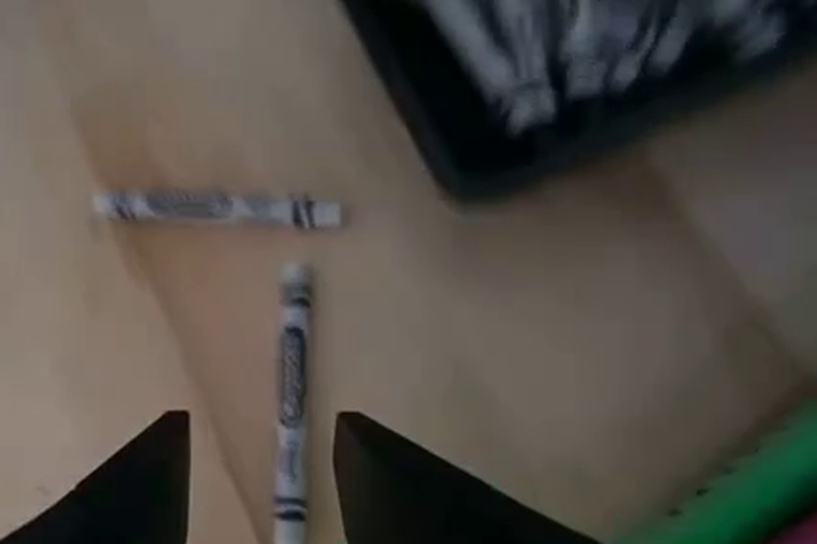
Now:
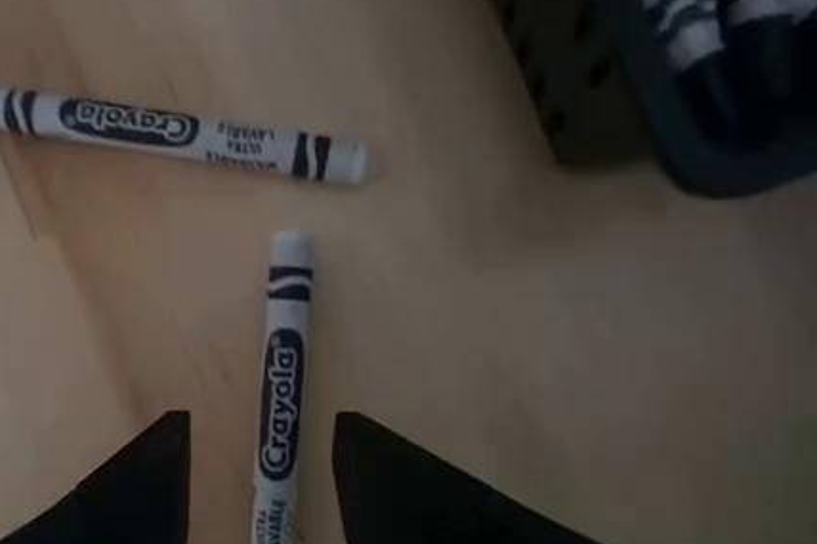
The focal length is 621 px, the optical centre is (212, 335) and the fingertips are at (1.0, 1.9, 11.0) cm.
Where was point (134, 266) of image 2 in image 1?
[200, 297]
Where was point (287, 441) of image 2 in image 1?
[298, 401]
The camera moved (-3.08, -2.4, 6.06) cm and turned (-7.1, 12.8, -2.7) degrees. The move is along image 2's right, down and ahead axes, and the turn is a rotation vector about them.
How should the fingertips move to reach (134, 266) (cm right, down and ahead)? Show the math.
Same point in image 1: (200, 297)
Lens distortion: small
Without the rotation = (200, 297) rotated by (7.1, -12.8, 2.7) degrees = (61, 212)
Shift in x = 61 - 134 = -73 px
Pixels from centre = 61 - 212 = -151 px
Depth = (focal length × move right - pixels from centre × move ahead) / shift = (621 × (-3.08) - (-151) × 6.06) / (-73) = (-1912.68 - (-915.06)) / (-73) = -997.62 / (-73) = 13.7 cm
Right of the camera = (x - centre x) × depth / focal length = (134 - 212) × 13.7 / 621 = -1.7 cm
Down from the camera = (y - centre y) × depth / focal length = (266 - 335) × 13.7 / 621 = -1.5 cm
From the fingertips = (right, down, depth) - fingertips = (-1.7, -1.5, 13.7) - (1.0, 1.9, 11.0) = (-2.7, -3.4, 2.7) cm
Between the fingers? no
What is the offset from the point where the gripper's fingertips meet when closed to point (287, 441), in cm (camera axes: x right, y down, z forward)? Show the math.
Same point in image 1: (298, 401)
Lens distortion: small
Without the rotation = (298, 401) rotated by (7.1, -12.8, 2.7) degrees = (157, 324)
Shift in x = 157 - 287 = -130 px
Pixels from centre = 157 - 212 = -55 px
Depth = (focal length × move right - pixels from centre × move ahead) / shift = (621 × (-3.08) - (-55) × 6.06) / (-130) = (-1912.68 - (-333.3)) / (-130) = -1579.38 / (-130) = 12.1 cm
Right of the camera = (x - centre x) × depth / focal length = (287 - 212) × 12.1 / 621 = 1.5 cm
Down from the camera = (y - centre y) × depth / focal length = (441 - 335) × 12.1 / 621 = 2.1 cm
From the fingertips = (right, down, depth) - fingertips = (1.5, 2.1, 12.1) - (1.0, 1.9, 11.0) = (0.5, 0.2, 1.1) cm
Between the fingers? maybe
